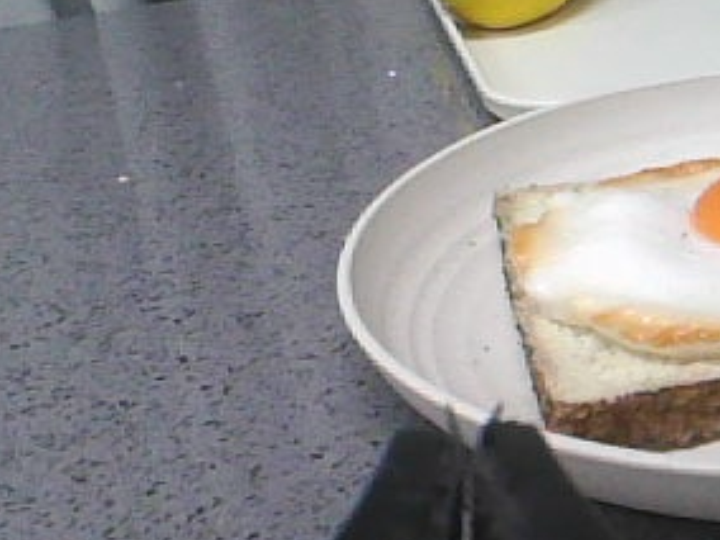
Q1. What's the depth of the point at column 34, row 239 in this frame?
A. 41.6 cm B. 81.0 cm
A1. A. 41.6 cm

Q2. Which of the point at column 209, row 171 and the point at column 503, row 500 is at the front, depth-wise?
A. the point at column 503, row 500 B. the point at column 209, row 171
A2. A. the point at column 503, row 500

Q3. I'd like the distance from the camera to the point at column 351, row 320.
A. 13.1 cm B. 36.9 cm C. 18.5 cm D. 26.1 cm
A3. D. 26.1 cm

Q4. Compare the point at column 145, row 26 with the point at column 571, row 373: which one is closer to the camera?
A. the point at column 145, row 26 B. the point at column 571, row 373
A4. B. the point at column 571, row 373

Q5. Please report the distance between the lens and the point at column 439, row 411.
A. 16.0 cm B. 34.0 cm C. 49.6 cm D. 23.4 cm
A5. D. 23.4 cm

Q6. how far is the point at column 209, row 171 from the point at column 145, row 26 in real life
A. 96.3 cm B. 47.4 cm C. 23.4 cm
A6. C. 23.4 cm

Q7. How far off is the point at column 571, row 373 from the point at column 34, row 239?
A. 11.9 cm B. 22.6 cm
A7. B. 22.6 cm

